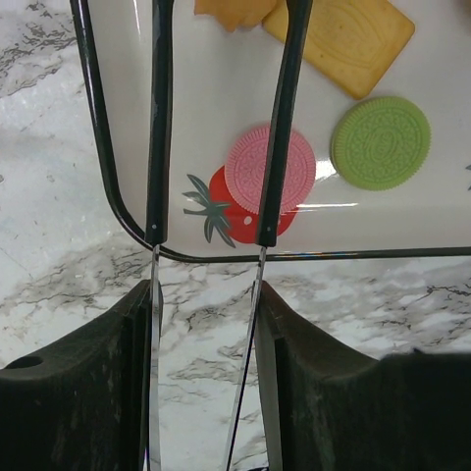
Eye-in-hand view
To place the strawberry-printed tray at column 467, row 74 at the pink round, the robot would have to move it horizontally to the left in the image.
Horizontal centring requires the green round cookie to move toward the left.
